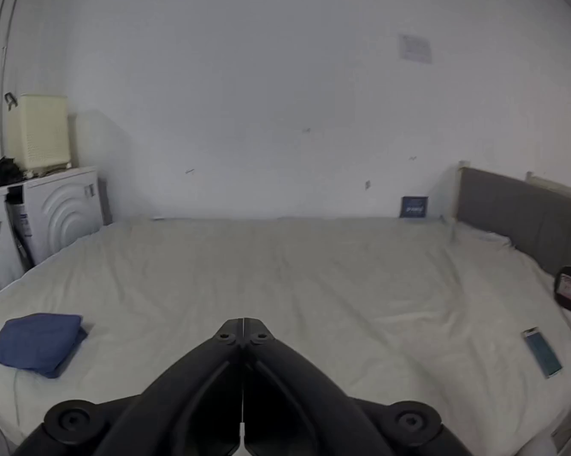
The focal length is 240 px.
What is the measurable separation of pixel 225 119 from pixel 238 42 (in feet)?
1.475

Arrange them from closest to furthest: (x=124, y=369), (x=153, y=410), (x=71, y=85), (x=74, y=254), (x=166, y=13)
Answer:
(x=153, y=410)
(x=124, y=369)
(x=74, y=254)
(x=166, y=13)
(x=71, y=85)

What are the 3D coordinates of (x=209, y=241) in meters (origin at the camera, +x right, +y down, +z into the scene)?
(-0.305, 0.055, 0.950)

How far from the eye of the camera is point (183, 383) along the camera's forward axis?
62 mm

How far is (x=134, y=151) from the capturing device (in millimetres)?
1217

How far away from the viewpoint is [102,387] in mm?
290

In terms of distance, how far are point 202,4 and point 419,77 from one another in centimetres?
129.4

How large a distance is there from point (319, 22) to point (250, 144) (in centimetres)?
79.3

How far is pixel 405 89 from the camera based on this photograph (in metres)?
1.111

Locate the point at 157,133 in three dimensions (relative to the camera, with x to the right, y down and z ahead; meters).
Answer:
(-0.722, -0.549, 1.186)

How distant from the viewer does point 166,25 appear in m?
0.960

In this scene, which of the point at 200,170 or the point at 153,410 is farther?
the point at 200,170

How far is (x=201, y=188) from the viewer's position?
4.242 feet

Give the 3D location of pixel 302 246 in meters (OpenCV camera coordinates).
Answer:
(0.065, 0.069, 0.928)

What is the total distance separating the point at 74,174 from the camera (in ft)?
3.061

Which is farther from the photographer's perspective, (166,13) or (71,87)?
(71,87)

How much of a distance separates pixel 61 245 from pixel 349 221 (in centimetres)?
148.3

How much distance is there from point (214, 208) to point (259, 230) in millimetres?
396

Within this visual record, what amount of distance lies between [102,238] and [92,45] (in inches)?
53.47

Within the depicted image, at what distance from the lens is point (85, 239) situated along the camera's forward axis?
34.38 inches

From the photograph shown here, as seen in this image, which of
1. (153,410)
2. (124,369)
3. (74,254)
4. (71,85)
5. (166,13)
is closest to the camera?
(153,410)

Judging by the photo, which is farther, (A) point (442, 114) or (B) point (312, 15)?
(A) point (442, 114)

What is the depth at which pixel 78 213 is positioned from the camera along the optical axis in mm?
989
